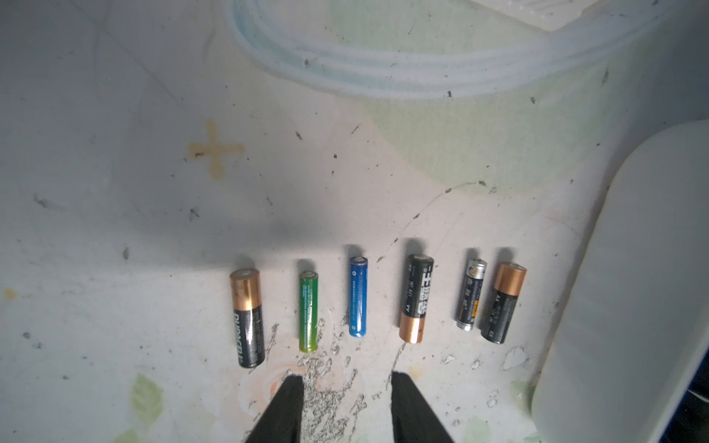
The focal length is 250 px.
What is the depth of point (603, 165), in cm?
15.4
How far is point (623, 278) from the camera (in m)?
0.139
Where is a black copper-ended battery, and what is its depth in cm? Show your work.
Position in the image: (414, 308)
Opposite edges: (409, 342), (422, 254)
Span in pixels = sqrt((422 - 409)^2 + (342 - 254)^2) = 89 px
Physical span: about 5.1 cm
Depth = focal length * physical span / span in pixels = 250 * 5.1 / 89 = 14.3 cm
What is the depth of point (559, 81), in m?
0.136
